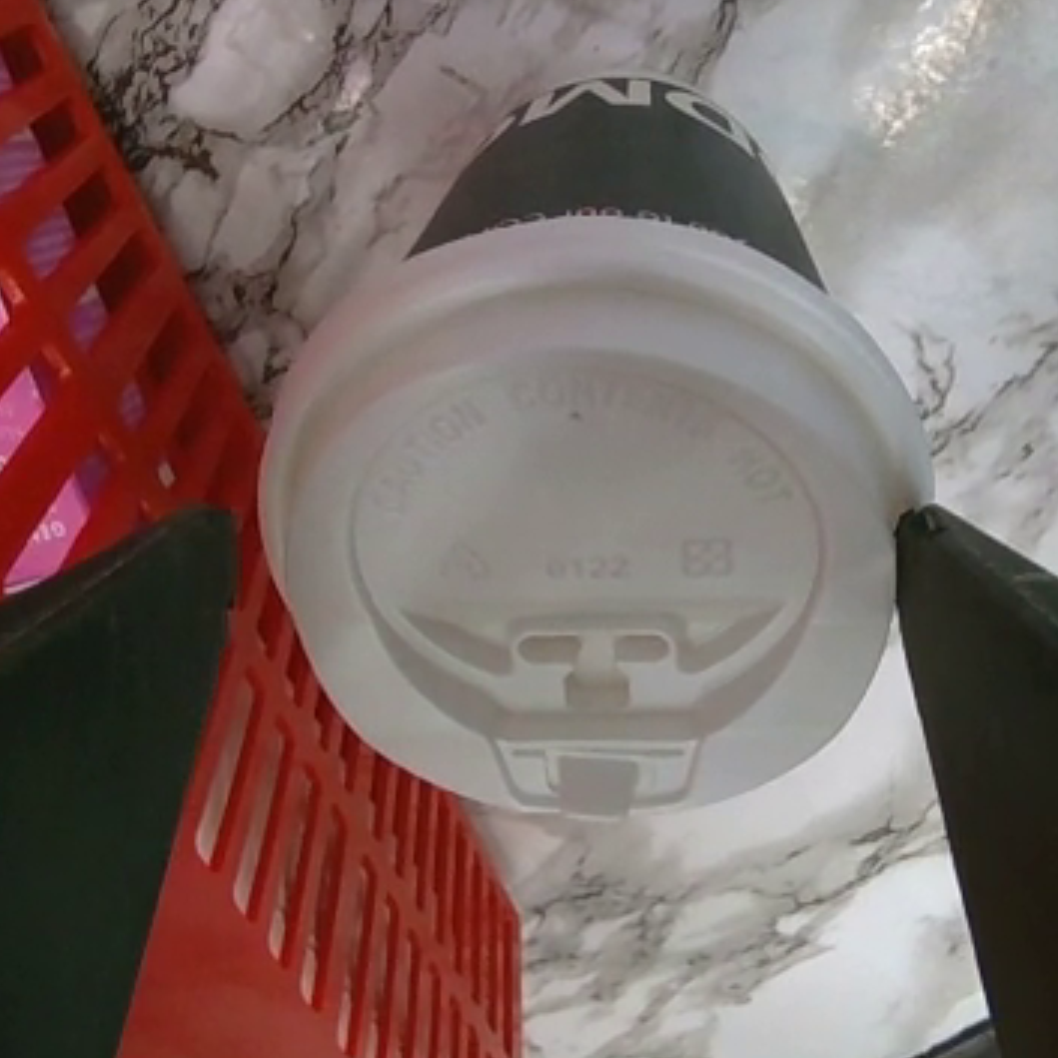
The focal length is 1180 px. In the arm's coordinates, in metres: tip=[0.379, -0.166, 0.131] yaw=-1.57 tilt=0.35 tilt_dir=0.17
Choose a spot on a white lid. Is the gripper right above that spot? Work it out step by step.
White lid: at (591, 466)
Where the gripper would land: (560, 521)
Offset right in the picture ≈ 0.005 m
Offset up in the picture ≈ 0.014 m
Picture right, in the arm's axes = (cos(yaw), sin(yaw)) = (cos(-1.57), sin(-1.57)) = (0.001, -1.000)
Picture up, in the arm's axes = (-sin(yaw), cos(yaw)) = (1.000, 0.001)
Move = offset right · picture right + offset up · picture up = 0.005 · (0.001, -1.000) + 0.014 · (1.000, 0.001) = (0.014, -0.005) m
Target = tip + move = (0.379, -0.166) + (0.014, -0.005) = (0.393, -0.171) m
Distance to move = √(0.014² + (-0.005)²) = 0.015 m
Lined up (within 0.02 m)? 0.015 < 0.02, so yes
